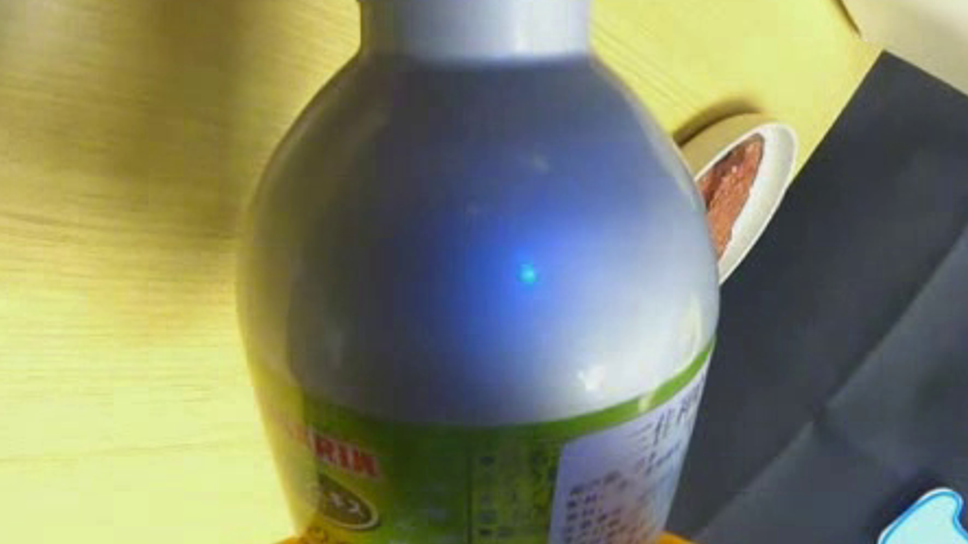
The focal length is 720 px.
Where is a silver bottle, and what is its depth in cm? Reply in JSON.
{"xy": [477, 254], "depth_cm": 7.0}
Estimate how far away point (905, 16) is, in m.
0.377
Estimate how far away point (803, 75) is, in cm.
48.7
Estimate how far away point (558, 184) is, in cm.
7.2
